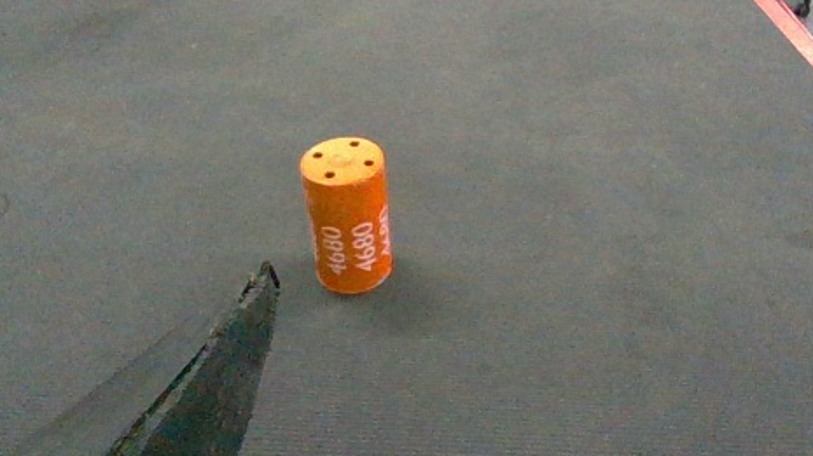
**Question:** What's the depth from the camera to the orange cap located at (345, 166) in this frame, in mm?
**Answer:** I'd estimate 377mm.

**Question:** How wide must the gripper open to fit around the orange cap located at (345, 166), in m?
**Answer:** Probably around 0.041m.

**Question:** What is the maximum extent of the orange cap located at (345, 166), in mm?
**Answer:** I'd guess 90mm.

